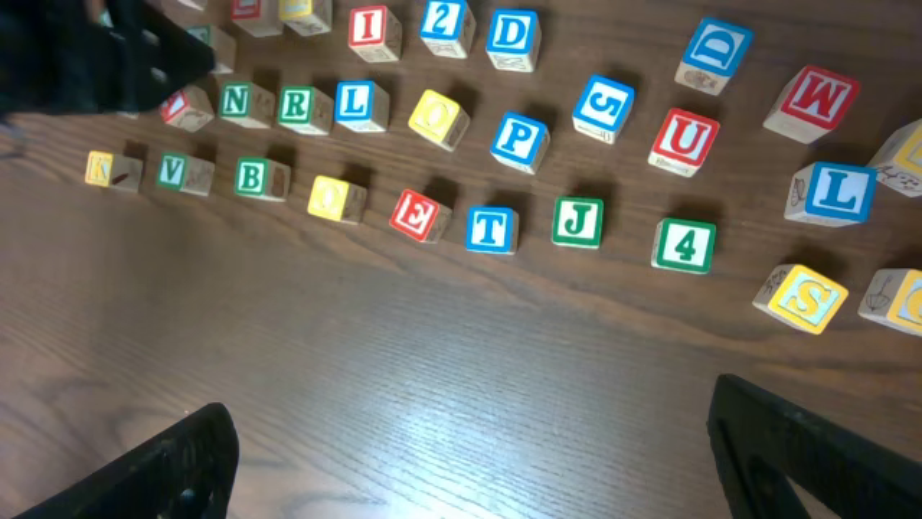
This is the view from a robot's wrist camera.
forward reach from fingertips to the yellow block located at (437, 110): 0.270 m
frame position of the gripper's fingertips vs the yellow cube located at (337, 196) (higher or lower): Lower
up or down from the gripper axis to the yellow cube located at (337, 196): Down
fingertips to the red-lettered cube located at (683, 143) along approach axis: 0.214 m
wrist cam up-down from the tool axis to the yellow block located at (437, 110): Up by 0.029 m
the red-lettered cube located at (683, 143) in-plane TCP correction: Right by 0.136 m and up by 0.017 m
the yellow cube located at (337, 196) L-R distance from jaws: Left by 0.090 m
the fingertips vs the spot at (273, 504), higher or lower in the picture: Higher
